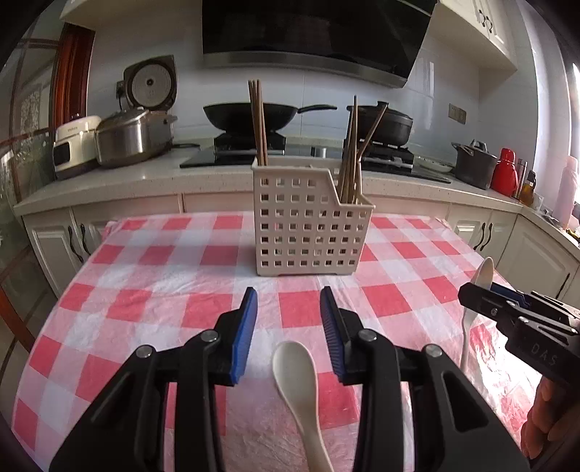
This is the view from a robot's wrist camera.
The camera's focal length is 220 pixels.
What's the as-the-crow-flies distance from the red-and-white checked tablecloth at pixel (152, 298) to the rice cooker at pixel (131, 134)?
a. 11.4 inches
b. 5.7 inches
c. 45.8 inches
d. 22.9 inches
d

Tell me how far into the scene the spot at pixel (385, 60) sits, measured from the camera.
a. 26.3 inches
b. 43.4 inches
a

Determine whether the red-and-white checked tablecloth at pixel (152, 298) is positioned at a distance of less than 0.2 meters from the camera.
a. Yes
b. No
b

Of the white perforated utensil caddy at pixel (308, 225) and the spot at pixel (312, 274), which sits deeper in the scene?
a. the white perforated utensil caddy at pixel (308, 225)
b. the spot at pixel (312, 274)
b

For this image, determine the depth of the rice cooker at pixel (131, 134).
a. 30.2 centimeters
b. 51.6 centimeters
b

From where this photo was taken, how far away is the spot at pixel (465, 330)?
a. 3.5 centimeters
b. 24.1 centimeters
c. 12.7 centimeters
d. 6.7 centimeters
c

